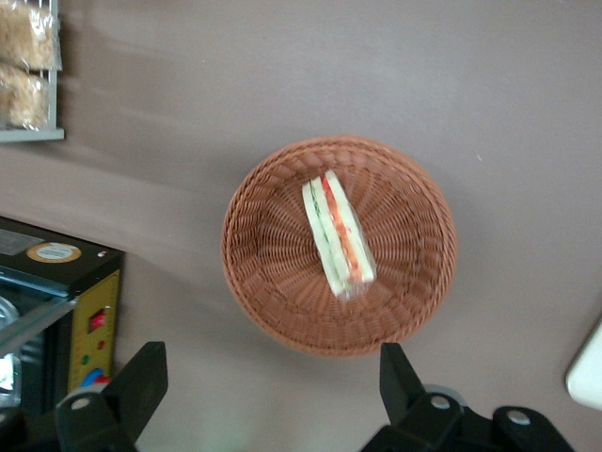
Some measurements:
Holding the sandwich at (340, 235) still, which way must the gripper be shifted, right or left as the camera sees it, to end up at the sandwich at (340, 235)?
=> right
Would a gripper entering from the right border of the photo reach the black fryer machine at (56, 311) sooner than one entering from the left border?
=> no
